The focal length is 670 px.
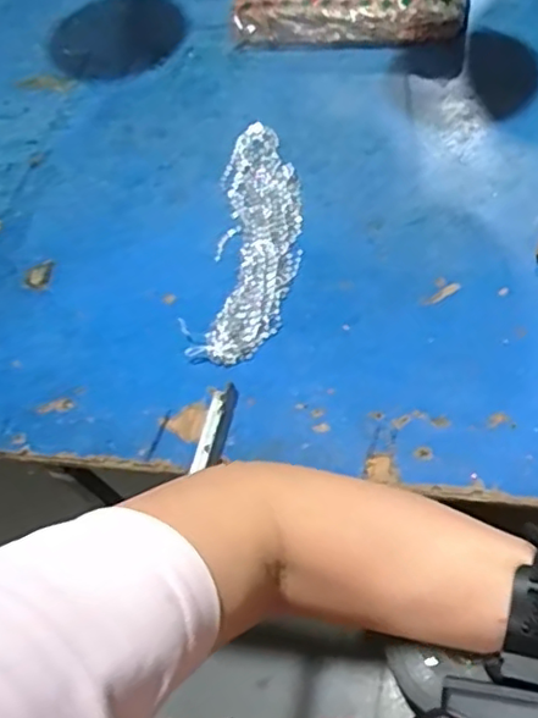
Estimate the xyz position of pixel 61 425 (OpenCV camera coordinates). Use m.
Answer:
(-0.222, 0.078, 0.803)

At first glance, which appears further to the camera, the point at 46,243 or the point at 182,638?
the point at 46,243

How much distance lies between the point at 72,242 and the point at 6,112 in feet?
1.128

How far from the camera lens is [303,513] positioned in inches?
11.65

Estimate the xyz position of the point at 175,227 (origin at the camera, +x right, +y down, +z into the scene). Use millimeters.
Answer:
(-113, -166, 934)

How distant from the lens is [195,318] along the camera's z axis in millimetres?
843

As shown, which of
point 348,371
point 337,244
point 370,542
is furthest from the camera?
point 337,244

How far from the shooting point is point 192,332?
2.690ft

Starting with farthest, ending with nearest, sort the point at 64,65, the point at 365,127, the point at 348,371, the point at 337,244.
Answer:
the point at 64,65 > the point at 365,127 > the point at 337,244 > the point at 348,371

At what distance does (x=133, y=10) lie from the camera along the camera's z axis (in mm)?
1272

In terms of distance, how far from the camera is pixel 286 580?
0.304 m

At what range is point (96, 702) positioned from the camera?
215mm

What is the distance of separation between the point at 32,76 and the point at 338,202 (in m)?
0.631

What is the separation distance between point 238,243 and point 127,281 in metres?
0.146

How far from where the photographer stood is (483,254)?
2.591ft

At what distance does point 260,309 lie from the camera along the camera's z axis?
80.9cm

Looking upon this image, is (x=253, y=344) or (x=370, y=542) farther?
(x=253, y=344)

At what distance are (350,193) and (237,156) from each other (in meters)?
0.183

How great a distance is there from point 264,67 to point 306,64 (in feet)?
0.222

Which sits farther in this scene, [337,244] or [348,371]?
[337,244]

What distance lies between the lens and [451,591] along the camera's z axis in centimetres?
27.7

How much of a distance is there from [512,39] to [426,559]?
0.978 m

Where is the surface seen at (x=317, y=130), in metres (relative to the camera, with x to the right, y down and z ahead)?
(0.075, -0.316, 0.975)
